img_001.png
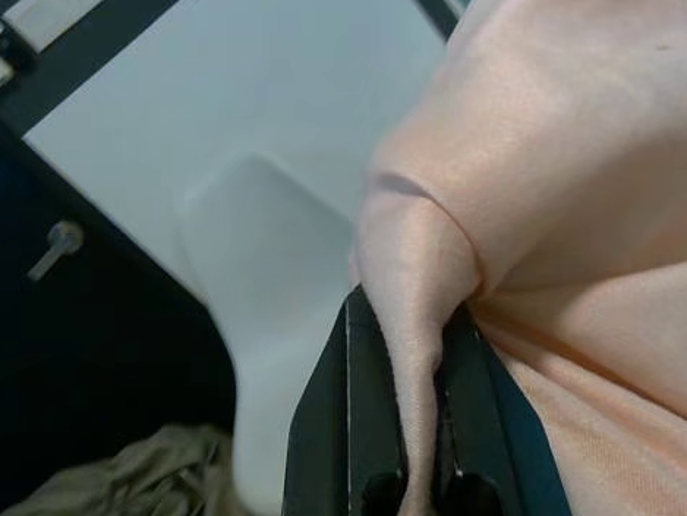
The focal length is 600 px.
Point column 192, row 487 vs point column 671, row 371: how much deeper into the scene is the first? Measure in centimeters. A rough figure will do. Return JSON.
{"answer_cm": 108}
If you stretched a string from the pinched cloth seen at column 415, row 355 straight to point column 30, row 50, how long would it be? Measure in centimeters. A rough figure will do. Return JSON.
{"answer_cm": 120}
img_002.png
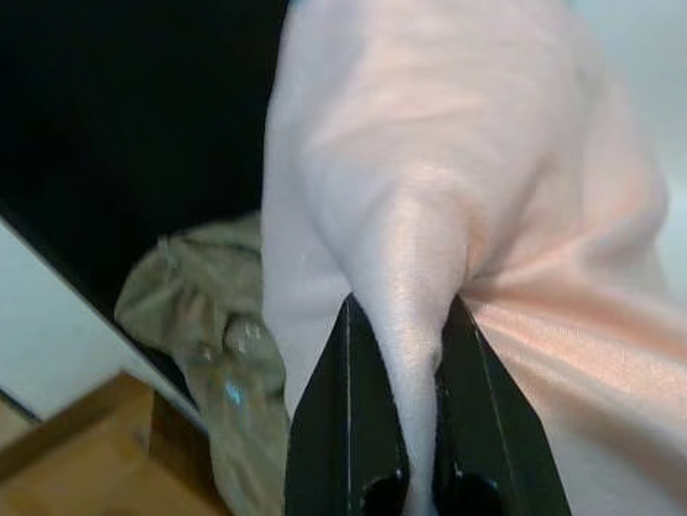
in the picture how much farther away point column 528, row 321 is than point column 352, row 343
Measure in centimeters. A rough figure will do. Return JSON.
{"answer_cm": 3}
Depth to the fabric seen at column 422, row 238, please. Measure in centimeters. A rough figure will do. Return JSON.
{"answer_cm": 9}
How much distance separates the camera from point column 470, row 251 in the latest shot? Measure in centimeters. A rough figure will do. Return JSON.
{"answer_cm": 10}
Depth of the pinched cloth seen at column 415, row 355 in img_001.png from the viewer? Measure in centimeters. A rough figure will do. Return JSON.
{"answer_cm": 8}
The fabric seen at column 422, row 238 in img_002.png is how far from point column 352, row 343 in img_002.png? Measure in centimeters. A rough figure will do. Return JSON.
{"answer_cm": 2}
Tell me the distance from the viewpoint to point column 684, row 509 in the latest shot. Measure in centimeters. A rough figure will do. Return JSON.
{"answer_cm": 9}
